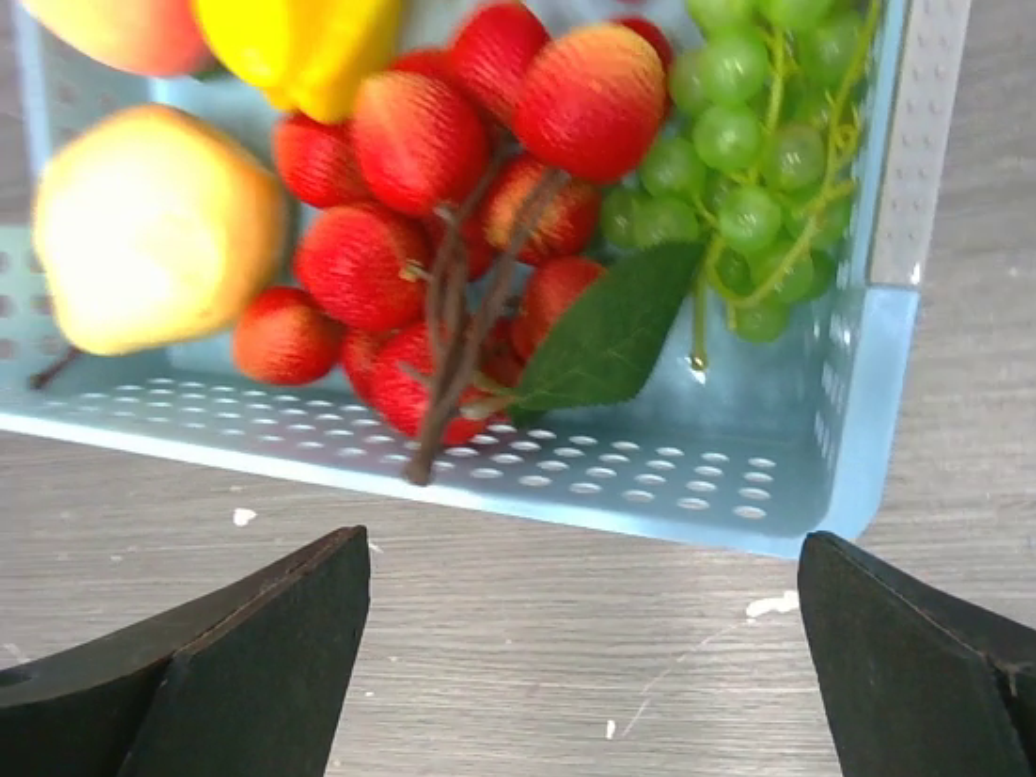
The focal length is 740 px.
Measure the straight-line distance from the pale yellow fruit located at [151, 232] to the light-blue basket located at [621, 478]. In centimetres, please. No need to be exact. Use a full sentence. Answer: From the pale yellow fruit located at [151, 232] to the light-blue basket located at [621, 478] it is 17 centimetres.
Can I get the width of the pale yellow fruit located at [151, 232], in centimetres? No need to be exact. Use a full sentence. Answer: A gripper closing on the pale yellow fruit located at [151, 232] needs an opening of about 8 centimetres.
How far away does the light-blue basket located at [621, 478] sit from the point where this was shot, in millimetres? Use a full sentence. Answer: The light-blue basket located at [621, 478] has a depth from the camera of 211 millimetres.
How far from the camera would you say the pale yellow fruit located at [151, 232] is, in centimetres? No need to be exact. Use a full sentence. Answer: Seen from the camera, the pale yellow fruit located at [151, 232] lies at a depth of 23 centimetres.
